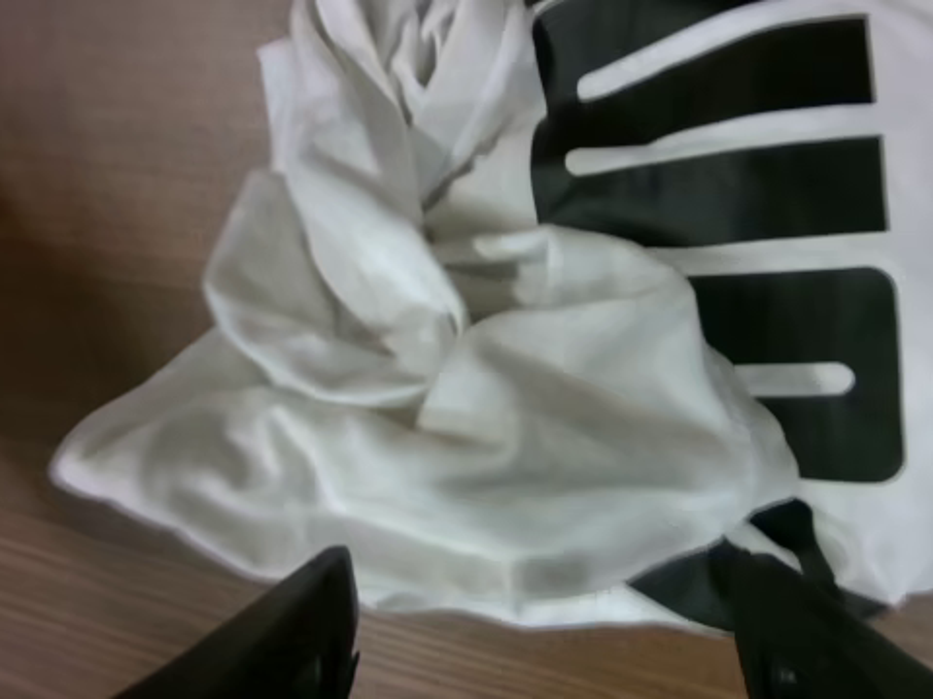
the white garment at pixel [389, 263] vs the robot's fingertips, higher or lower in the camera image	higher
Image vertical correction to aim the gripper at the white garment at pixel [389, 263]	up
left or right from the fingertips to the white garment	left
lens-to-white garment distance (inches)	6.7
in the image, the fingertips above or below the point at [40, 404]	below
